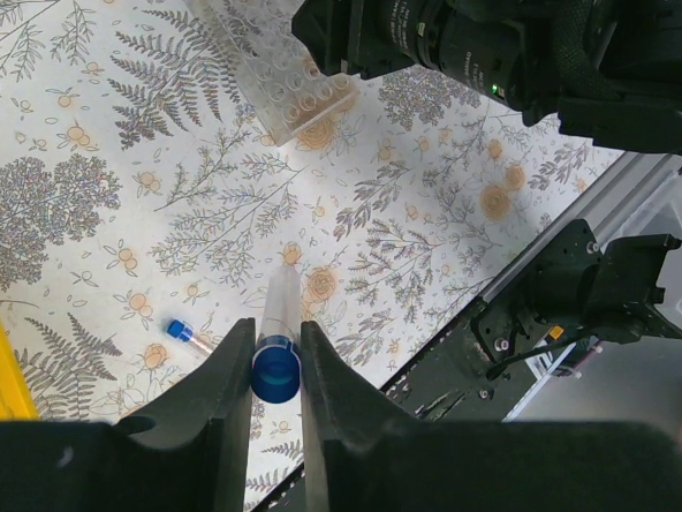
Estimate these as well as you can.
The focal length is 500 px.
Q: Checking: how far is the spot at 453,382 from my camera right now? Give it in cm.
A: 50.6 centimetres
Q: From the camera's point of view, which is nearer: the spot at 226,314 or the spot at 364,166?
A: the spot at 226,314
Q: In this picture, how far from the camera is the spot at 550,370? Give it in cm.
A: 57.1 centimetres
